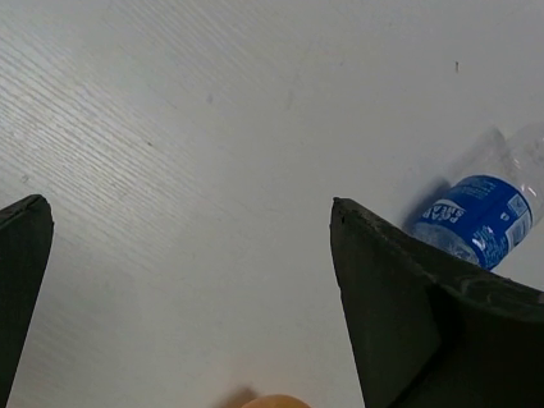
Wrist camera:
What's the sideways correction so the jaws line up with the blue label near [481, 210]? I need it in inches. A rough figure will do.
Answer: right by 8 inches
How far ahead of the fingertips is the blue label near [481, 210], measured along the gripper's pointing direction? I need it in inches. A rough figure will do.
Answer: 5 inches
Give me the side offset to the small bottle near [465, 230], measured from the fingertips. I need it in inches. A rough figure will do.
Answer: right by 8 inches
Determine if the end effector, advanced 9.3 inches along its pointing direction, would still be short of the small bottle near [465, 230].
Answer: no
